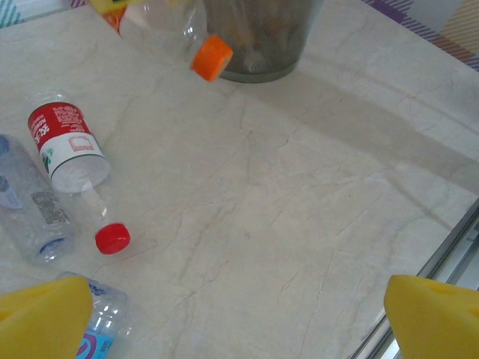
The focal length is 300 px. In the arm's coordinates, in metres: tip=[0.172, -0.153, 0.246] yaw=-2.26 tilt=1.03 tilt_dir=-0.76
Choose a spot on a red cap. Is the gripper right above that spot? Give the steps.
Red cap: at (113, 238)
Spot straight below the gripper: (210, 343)
Gap right in the picture ≈ -0.100 m
Gap up in the picture ≈ 0.089 m
Picture right, in the arm's axes = (cos(yaw), sin(yaw)) = (cos(-2.26), sin(-2.26)) = (-0.636, -0.772)
Picture up, in the arm's axes = (-sin(yaw), cos(yaw)) = (0.772, -0.636)
Move = gap right × picture right + gap up × picture up = -0.100 × (-0.636, -0.772) + 0.089 × (0.772, -0.636) = (0.132, 0.021) m
Target = tip + move = (0.172, -0.153) + (0.132, 0.021) = (0.304, -0.132) m
Length of the move = √(0.132² + 0.021²) = 0.134 m
Lined up (within 0.02 m)? 0.134 ≥ 0.02, so no
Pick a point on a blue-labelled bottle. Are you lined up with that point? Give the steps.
Blue-labelled bottle: at (98, 332)
Spot straight below the gripper: (210, 343)
Gap right in the picture ≈ -0.091 m
Gap up in the picture ≈ 0.004 m
Picture right, in the arm's axes = (cos(yaw), sin(yaw)) = (cos(-2.26), sin(-2.26)) = (-0.636, -0.772)
Picture up, in the arm's axes = (-sin(yaw), cos(yaw)) = (0.772, -0.636)
Move = gap right × picture right + gap up × picture up = -0.091 × (-0.636, -0.772) + 0.004 × (0.772, -0.636) = (0.061, 0.068) m
Target = tip + move = (0.172, -0.153) + (0.061, 0.068) = (0.233, -0.085) m
Length of the move = √(0.061² + 0.068²) = 0.091 m
Lined up (within 0.02 m)? 0.091 ≥ 0.02, so no
